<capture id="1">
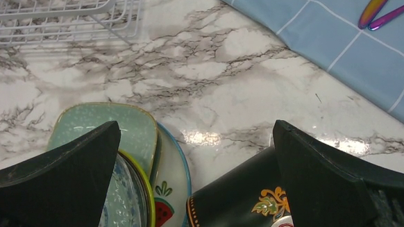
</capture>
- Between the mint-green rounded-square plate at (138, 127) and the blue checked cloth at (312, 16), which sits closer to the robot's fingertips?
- The mint-green rounded-square plate.
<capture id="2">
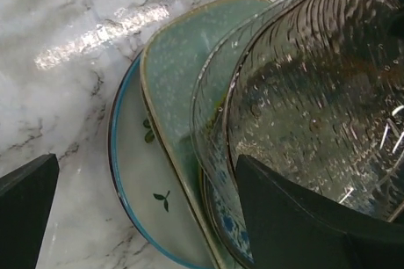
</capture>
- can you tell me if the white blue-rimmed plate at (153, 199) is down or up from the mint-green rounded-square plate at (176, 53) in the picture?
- Down.
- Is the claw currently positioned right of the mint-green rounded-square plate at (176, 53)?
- No.
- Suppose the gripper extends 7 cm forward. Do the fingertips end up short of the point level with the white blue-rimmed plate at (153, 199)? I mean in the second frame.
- No.
